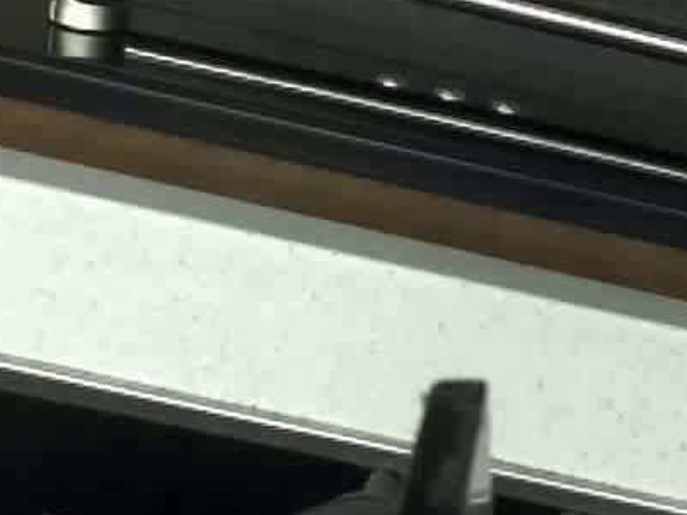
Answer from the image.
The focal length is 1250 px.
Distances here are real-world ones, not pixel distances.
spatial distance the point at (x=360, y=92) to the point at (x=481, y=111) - 64 mm
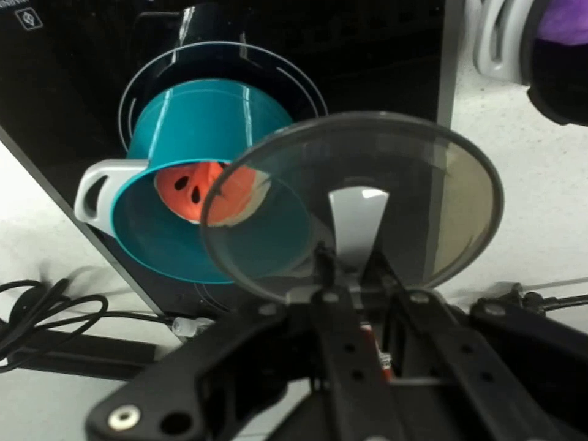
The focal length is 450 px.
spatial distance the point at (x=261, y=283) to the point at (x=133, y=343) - 456 mm
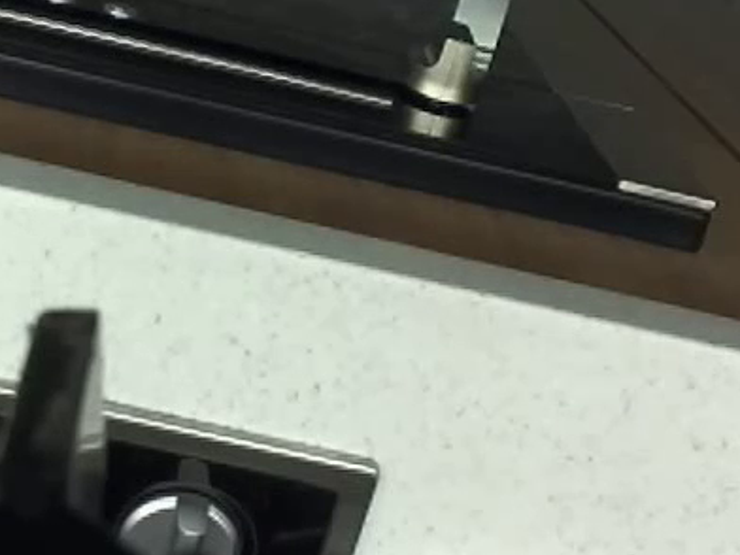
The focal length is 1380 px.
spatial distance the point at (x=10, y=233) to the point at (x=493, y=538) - 200 mm
